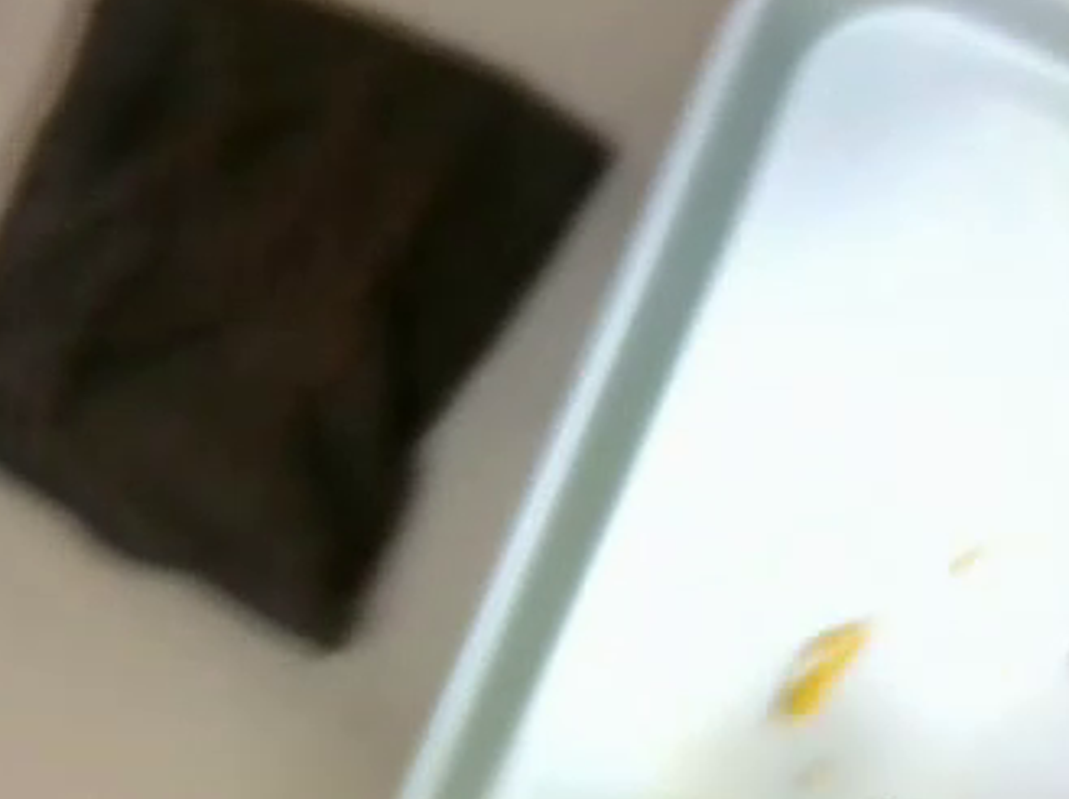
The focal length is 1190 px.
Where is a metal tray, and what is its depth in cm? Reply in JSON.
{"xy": [1034, 319], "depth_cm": 27.6}
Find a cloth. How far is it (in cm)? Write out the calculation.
Pixel: (281, 212)
Opposite edges: (117, 548), (378, 25)
Apparent span = √((378 − 117)² + (548 − 25)²) = 585 px
Real span ≈ 16.2 cm
Distance from the camera = focal length × real span / apparent span = 1190 × 16.2 / 585 = 33.0 cm
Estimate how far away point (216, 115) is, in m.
0.317
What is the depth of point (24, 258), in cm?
32.6
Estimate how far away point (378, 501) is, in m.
0.304
